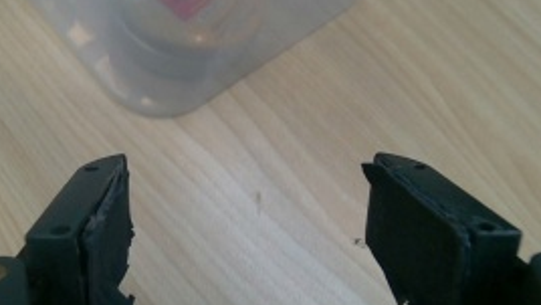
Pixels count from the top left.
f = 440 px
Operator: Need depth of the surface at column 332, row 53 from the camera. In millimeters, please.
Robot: 244 millimeters
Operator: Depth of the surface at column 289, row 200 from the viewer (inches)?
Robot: 7.7 inches
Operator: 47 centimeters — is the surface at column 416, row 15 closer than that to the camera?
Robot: Yes
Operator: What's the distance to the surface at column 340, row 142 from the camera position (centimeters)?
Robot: 22.0 centimeters
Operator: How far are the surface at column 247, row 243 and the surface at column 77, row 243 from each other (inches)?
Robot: 4.7 inches
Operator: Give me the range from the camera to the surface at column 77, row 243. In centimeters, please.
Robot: 6.6 centimeters
